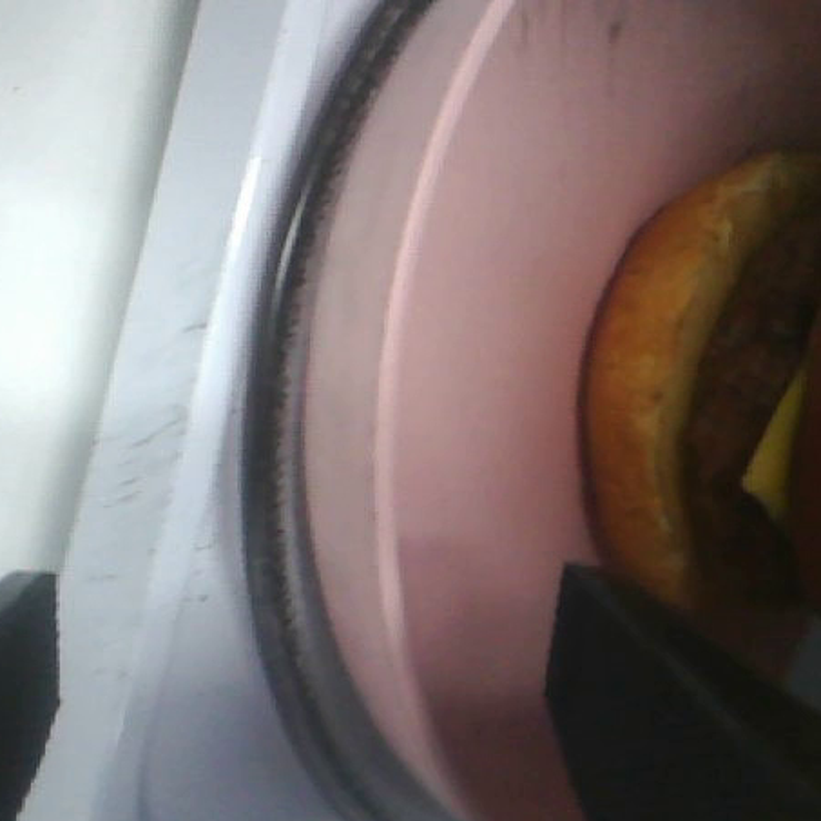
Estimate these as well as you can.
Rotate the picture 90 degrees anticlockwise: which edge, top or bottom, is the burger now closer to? top
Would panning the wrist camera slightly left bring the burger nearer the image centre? no
